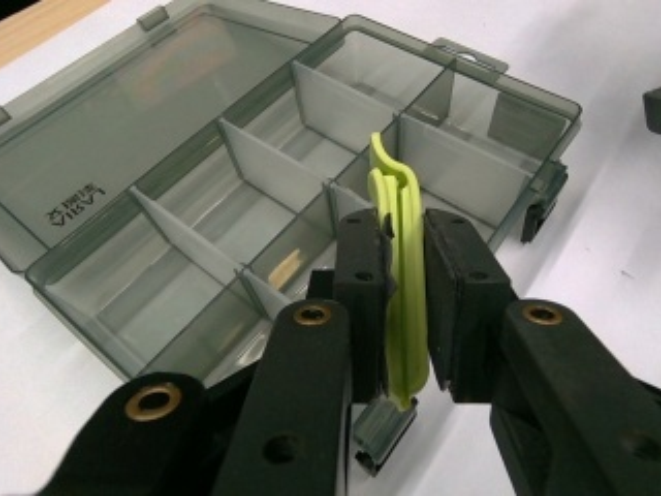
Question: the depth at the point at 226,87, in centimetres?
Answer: That's 27.8 cm.

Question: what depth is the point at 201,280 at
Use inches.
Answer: That's 8.2 in.

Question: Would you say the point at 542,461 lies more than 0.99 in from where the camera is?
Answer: yes

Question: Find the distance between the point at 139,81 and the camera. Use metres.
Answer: It's about 0.287 m away.

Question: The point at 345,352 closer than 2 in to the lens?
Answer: no

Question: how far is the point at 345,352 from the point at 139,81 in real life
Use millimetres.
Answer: Best guess: 279 mm.

